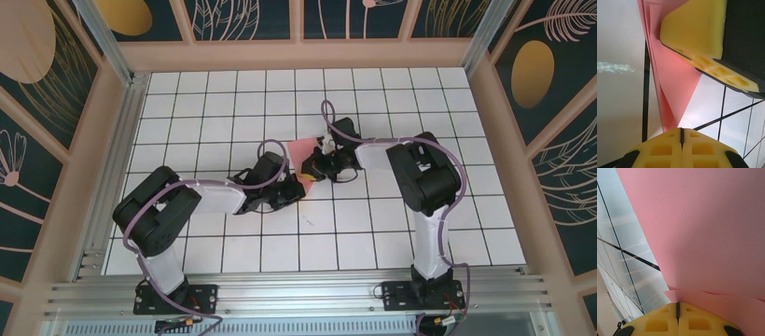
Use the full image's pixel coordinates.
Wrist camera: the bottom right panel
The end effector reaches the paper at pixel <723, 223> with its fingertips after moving 1.4 centimeters right, 6.1 centimeters up and 1.9 centimeters back.
